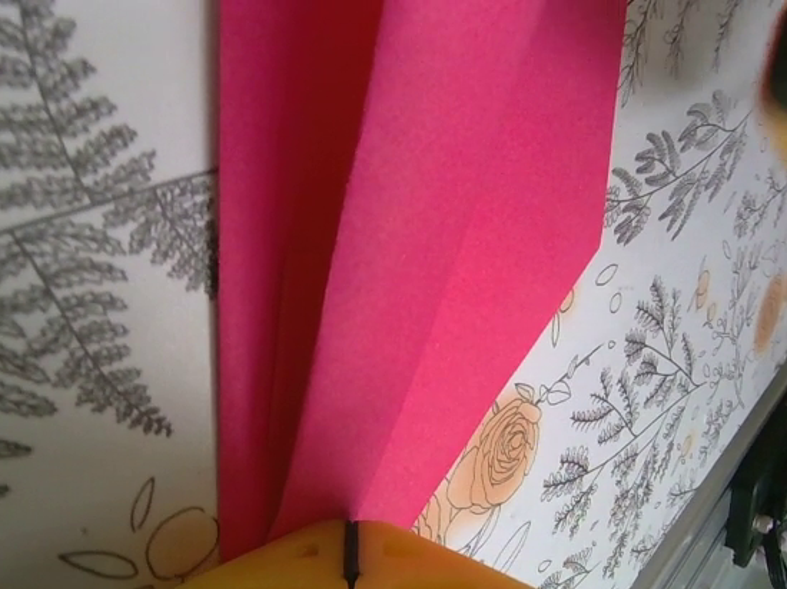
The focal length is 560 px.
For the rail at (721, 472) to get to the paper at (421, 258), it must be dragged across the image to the left.
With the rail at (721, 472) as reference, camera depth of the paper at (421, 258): closer.
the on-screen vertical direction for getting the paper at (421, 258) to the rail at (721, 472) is down
